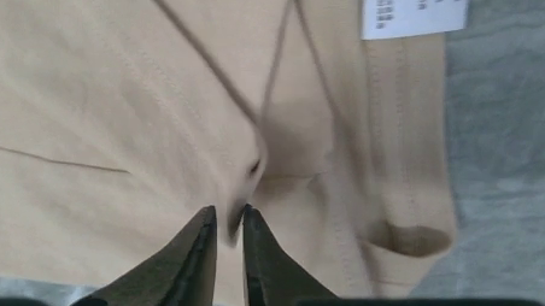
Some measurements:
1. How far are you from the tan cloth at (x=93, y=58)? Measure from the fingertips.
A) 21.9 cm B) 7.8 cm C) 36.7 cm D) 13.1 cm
B
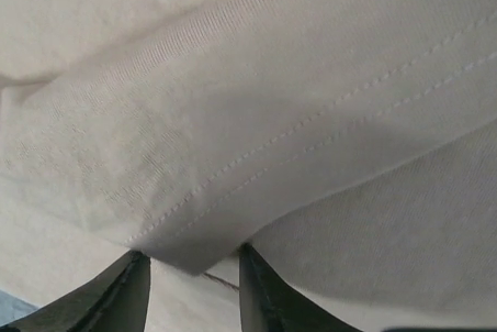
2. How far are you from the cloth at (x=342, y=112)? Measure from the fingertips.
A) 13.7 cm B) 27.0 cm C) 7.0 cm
C
